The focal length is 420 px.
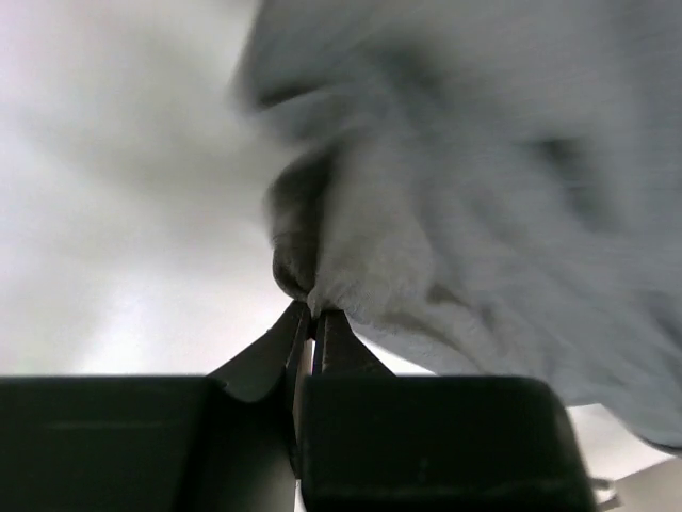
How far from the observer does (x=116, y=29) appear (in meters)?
0.146

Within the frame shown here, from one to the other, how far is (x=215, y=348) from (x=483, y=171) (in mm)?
199

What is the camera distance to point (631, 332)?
31.1 centimetres

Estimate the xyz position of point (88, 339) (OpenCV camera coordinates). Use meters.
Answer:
(-0.150, 0.049, 0.256)

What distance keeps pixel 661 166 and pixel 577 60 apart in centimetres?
8.8

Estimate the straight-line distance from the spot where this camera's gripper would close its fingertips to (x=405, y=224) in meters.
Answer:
0.073

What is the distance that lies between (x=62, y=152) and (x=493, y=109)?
18.1cm

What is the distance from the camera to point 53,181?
0.182 meters

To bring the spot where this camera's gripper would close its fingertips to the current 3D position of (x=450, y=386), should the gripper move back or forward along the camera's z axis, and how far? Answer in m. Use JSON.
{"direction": "back", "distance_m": 0.115}

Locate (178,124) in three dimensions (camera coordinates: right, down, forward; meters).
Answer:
(-0.064, -0.056, 0.172)

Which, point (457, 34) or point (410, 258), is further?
point (410, 258)

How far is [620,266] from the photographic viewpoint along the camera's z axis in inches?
10.22

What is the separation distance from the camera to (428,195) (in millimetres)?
197

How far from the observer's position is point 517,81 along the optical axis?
6.50 inches

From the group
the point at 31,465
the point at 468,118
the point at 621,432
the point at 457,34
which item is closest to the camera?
the point at 31,465

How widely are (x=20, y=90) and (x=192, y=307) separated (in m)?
0.136

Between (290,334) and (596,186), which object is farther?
(596,186)

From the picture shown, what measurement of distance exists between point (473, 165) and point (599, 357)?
0.777 feet

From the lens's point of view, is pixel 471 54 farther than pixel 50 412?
Yes

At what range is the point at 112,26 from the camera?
14.5 cm

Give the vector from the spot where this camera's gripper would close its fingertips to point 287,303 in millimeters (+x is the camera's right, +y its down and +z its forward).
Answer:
(-23, 10, 109)

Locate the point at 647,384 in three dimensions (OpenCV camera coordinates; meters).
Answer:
(0.275, 0.109, 0.361)

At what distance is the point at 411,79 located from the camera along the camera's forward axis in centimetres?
16.0

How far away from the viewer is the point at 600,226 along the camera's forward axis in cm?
23.3

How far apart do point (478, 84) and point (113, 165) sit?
0.157 meters

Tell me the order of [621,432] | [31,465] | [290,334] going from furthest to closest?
[621,432] > [290,334] > [31,465]

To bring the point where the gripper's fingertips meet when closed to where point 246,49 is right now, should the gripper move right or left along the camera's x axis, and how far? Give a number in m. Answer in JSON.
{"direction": "left", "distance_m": 0.027}
